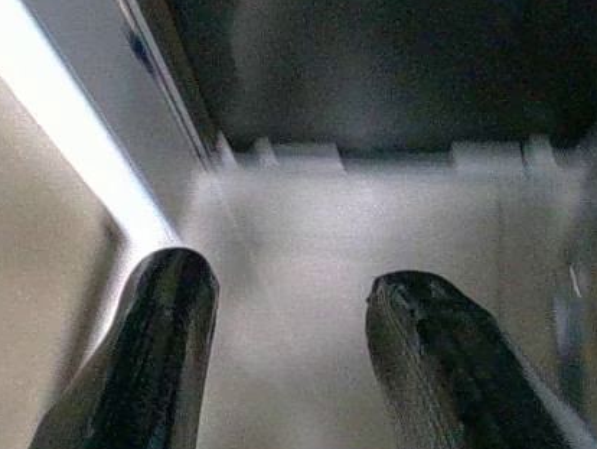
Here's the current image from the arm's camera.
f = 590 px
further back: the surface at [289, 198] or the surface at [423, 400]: The surface at [289, 198]
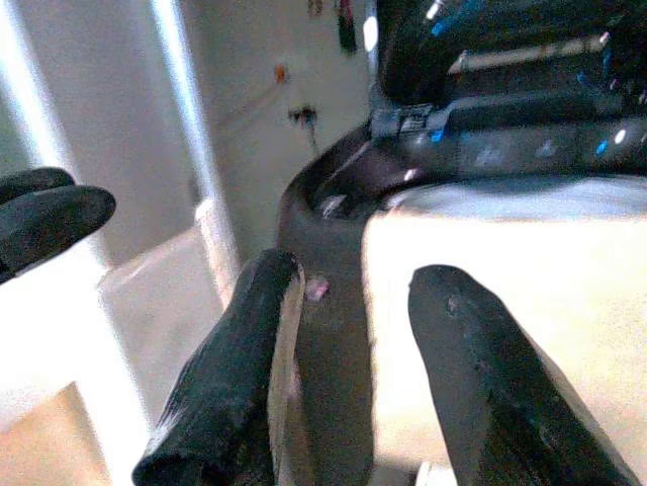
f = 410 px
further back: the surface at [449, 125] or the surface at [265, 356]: The surface at [449, 125]
